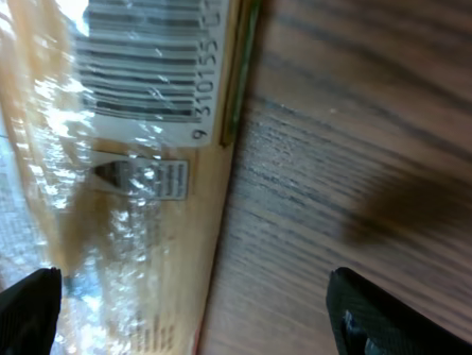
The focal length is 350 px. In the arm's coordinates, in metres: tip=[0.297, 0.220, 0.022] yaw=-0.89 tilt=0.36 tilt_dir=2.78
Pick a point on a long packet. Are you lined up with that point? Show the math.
Long packet: at (87, 63)
Going straight down, the gripper lands at: (212, 234)
Offset right in the image ≈ -0.026 m
Offset up in the image ≈ 0.058 m
Image right, in the arm's axes = (cos(yaw), sin(yaw)) = (cos(-0.89), sin(-0.89)) = (0.629, -0.777)
Image up, in the arm's axes = (-sin(yaw), cos(yaw)) = (0.777, 0.629)
Move = offset right × image right + offset up × image up = -0.026 × (0.629, -0.777) + 0.058 × (0.777, 0.629) = (0.029, 0.057) m
Target = tip + move = (0.297, 0.220) + (0.029, 0.057) = (0.326, 0.277) m
Distance to move = √(0.029² + 0.057²) = 0.064 m
Lined up (within 0.02 m)? 0.064 ≥ 0.02, so no
